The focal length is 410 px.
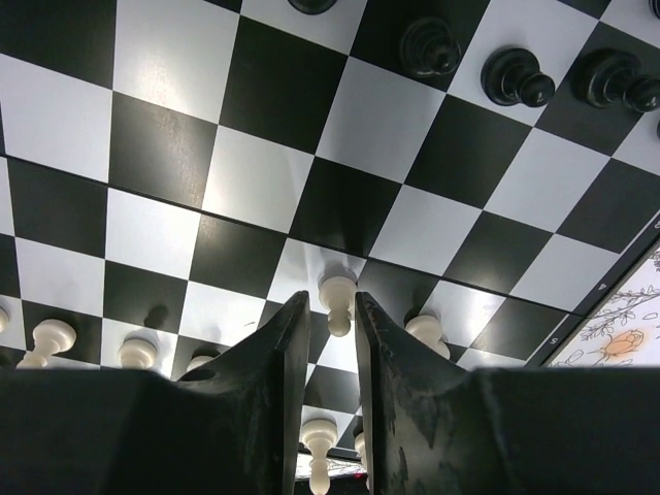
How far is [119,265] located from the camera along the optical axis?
0.154m

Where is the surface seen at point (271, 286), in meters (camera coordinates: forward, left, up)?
(0.161, 0.025, -0.014)

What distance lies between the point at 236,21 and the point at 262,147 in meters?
0.036

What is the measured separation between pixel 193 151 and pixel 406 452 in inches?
4.29

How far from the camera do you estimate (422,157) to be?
133mm

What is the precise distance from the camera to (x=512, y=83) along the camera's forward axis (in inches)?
4.31

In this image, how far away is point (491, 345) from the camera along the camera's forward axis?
0.185 meters

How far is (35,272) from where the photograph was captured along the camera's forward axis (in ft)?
0.509

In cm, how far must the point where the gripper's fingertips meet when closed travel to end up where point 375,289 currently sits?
2.4

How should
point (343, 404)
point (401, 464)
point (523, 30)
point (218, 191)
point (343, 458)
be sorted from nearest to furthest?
1. point (401, 464)
2. point (523, 30)
3. point (218, 191)
4. point (343, 404)
5. point (343, 458)

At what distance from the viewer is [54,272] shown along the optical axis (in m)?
0.155

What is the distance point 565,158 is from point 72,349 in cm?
21.3

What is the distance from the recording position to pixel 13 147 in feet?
0.419

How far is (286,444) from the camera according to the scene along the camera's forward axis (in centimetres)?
9.7

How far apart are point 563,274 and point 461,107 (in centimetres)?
8.5

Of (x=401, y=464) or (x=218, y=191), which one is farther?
(x=218, y=191)

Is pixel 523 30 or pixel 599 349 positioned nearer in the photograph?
pixel 523 30

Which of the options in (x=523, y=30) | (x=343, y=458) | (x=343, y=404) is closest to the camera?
(x=523, y=30)

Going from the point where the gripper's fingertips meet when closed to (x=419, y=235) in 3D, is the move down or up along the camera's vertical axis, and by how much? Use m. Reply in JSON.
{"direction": "up", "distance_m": 0.025}

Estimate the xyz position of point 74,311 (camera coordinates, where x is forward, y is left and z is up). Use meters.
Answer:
(0.167, 0.108, -0.025)

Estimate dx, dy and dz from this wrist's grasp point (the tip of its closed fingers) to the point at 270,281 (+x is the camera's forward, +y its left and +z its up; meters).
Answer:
(0.011, 0.023, 0.008)

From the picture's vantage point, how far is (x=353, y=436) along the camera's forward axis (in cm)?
22.2

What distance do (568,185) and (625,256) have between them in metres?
0.046

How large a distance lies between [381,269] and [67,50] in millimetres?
122

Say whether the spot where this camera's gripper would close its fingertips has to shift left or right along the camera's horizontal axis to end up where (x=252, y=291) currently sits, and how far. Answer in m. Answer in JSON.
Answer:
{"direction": "left", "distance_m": 0.031}

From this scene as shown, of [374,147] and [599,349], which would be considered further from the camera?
[599,349]

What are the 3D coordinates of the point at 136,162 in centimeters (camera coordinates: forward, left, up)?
(13.1, 6.5, 2.9)
